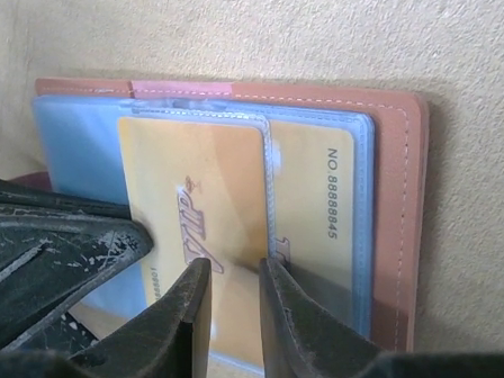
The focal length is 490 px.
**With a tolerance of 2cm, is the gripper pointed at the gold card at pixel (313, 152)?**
No.

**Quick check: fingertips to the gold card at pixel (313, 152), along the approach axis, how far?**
10mm.

